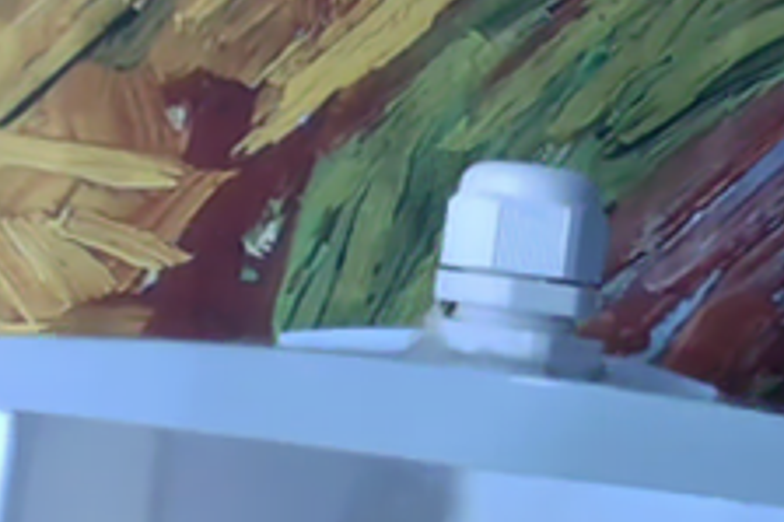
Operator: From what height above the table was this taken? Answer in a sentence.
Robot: The camera is 0.425 m above the table.
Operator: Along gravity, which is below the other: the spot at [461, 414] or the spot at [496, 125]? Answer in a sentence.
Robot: The one that's lower is the spot at [496, 125].
